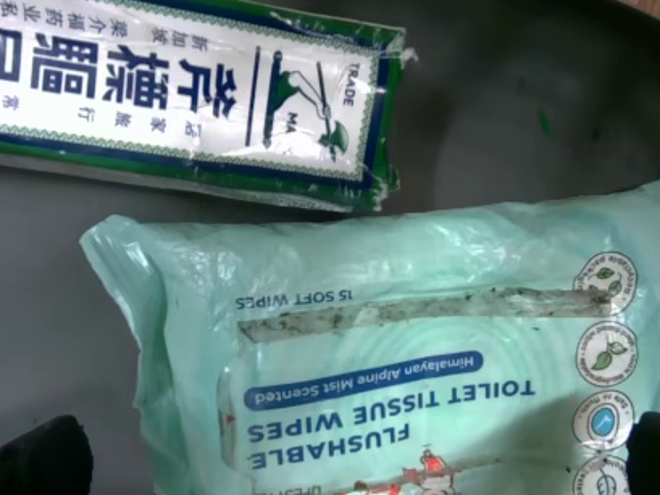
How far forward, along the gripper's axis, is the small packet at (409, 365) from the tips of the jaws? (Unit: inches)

0.5

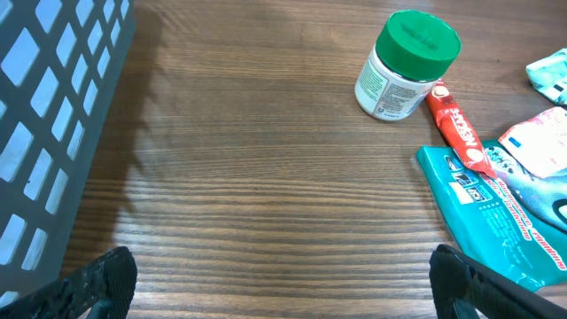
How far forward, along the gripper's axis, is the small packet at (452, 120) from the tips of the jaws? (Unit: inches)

8.2

